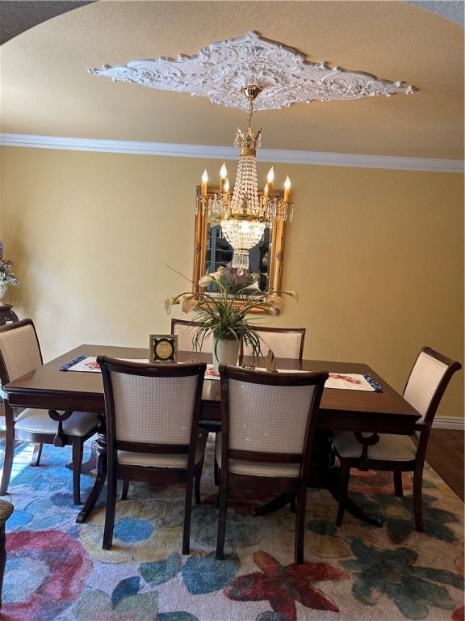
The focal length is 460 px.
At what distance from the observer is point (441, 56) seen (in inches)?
86.2

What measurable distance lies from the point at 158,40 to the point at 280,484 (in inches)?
86.9

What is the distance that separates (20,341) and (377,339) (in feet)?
10.2

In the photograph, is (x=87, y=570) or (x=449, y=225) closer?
(x=87, y=570)

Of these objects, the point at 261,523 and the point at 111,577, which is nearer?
the point at 111,577

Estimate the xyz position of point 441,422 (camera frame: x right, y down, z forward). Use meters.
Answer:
(2.03, 1.09, 4.49)

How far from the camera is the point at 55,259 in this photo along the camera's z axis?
447 cm

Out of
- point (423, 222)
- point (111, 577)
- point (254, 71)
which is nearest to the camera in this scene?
point (111, 577)

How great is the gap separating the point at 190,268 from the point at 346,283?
59.2 inches

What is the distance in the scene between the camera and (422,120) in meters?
3.13

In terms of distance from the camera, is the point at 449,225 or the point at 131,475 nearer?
the point at 131,475

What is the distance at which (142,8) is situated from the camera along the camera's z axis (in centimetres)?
191

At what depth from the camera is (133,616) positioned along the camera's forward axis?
71.7 inches

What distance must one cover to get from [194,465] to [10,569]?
92cm

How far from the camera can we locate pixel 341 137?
3.69 metres

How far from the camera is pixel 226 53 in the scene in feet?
7.44

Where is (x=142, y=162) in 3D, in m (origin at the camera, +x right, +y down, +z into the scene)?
(-0.85, -1.40, 4.36)

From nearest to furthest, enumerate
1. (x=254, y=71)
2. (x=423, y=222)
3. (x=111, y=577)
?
(x=111, y=577) → (x=254, y=71) → (x=423, y=222)

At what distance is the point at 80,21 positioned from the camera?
205 cm

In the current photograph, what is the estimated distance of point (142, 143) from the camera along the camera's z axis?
428 centimetres

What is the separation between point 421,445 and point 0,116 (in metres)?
3.89

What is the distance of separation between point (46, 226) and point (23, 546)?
10.0ft

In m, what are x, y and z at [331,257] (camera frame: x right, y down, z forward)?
(0.94, -0.50, 4.38)
